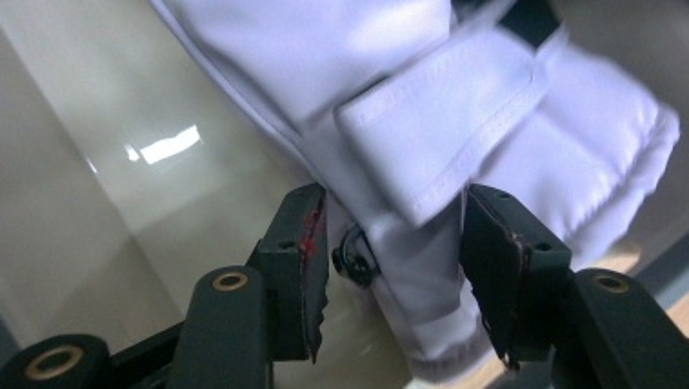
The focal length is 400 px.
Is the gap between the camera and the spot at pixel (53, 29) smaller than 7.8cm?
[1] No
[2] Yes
[1] No
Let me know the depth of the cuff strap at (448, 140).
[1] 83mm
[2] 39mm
[1] 83mm
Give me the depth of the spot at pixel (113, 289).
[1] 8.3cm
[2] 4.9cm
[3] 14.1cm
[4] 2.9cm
[3] 14.1cm
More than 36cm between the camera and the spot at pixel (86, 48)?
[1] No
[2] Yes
[1] No
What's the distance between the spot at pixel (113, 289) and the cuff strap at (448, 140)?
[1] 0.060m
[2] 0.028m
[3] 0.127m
[3] 0.127m
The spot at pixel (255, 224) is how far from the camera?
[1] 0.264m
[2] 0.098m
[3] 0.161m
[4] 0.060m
[3] 0.161m
